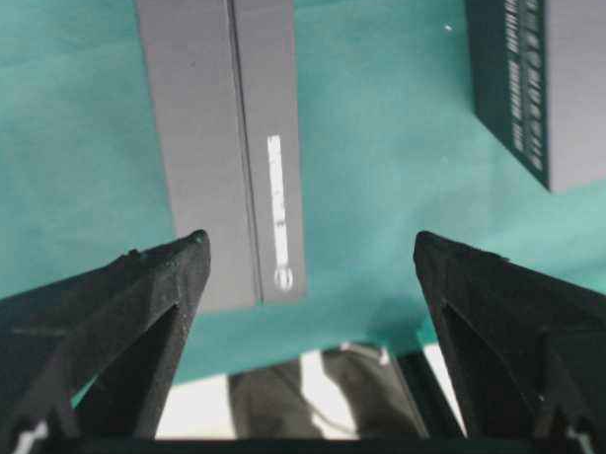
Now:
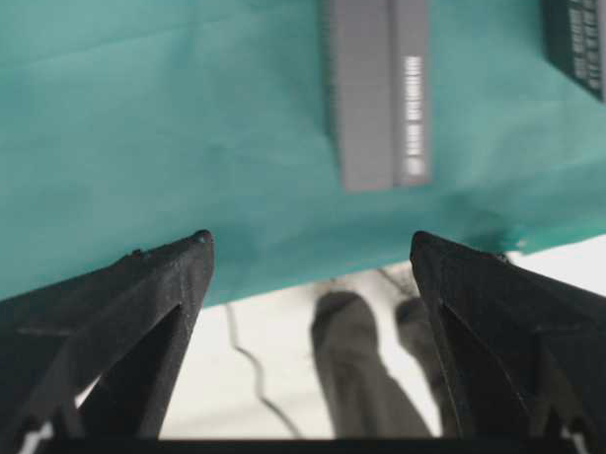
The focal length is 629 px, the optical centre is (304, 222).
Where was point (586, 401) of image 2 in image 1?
on the gripper
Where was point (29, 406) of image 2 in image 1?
on the gripper
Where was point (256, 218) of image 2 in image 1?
hidden
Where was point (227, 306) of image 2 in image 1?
hidden
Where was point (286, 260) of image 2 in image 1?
hidden
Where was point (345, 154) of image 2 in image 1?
hidden
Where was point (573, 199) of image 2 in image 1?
hidden
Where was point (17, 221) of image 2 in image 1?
out of view
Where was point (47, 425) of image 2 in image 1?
on the gripper
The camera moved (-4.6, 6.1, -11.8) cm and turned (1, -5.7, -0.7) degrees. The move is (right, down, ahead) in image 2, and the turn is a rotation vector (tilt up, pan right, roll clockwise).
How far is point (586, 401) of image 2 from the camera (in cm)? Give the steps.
In image 1: it moves with the camera, so can't triangulate
Depth by eye ≈ 8.7 cm
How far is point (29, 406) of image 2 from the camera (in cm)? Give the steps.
In image 1: it moves with the camera, so can't triangulate
Depth by eye ≈ 8.8 cm
